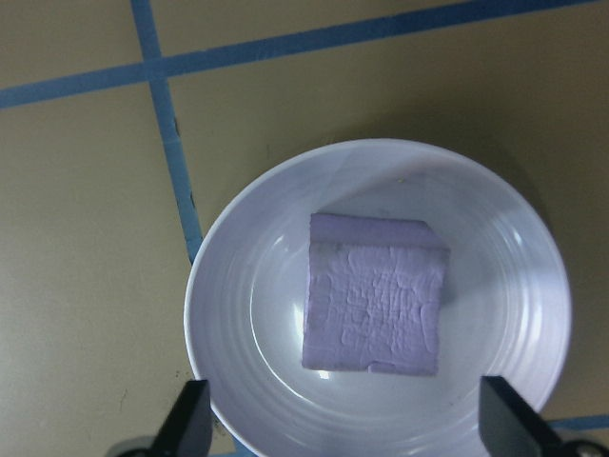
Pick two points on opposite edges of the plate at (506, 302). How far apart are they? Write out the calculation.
Physical size: about 19.8 cm
Edges: (186, 298), (569, 298)
Apparent size = 569 - 186 = 383 px
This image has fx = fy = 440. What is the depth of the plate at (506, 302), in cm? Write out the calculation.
Distance = focal length * physical size / apparent size = 440 * 19.8 / 383 = 22.7 cm
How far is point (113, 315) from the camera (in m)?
0.28
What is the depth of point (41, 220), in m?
0.27
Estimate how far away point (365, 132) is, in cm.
24.3
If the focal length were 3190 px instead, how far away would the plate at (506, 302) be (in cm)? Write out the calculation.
Distance = focal length * physical size / apparent size = 3190 * 19.8 / 383 = 164.9 cm
